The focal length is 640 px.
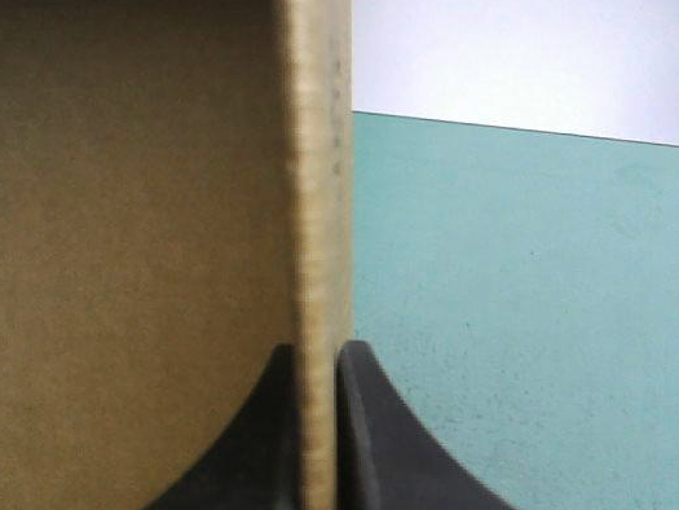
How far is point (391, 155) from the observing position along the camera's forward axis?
0.60 m

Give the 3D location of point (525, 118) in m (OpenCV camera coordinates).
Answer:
(0.182, -0.134, 0.631)

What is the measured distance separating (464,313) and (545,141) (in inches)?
8.15

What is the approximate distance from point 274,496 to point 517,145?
1.898 feet

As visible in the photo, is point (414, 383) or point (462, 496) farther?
point (414, 383)

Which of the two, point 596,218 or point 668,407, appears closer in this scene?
point 668,407

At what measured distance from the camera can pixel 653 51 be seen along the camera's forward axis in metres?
0.65

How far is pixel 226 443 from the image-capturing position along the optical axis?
0.09m

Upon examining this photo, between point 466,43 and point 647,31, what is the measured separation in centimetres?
17.9

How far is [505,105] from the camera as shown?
63.8 cm

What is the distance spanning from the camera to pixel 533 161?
0.60m

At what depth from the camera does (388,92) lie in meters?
0.65

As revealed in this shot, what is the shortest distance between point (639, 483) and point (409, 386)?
0.16m

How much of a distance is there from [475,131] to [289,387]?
555 mm

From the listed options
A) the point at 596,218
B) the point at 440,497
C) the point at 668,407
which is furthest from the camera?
the point at 596,218

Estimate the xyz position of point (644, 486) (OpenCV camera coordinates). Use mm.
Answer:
(197, 149, 435)

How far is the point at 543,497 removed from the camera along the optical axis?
0.43m

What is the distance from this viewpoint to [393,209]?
1.867 ft

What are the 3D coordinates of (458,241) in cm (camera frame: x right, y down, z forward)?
(10.1, -1.2, 54.7)

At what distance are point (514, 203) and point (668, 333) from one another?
0.16 m

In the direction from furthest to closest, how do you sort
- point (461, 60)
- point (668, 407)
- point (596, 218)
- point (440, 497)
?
1. point (461, 60)
2. point (596, 218)
3. point (668, 407)
4. point (440, 497)

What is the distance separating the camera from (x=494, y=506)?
0.07m

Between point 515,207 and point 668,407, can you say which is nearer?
point 668,407
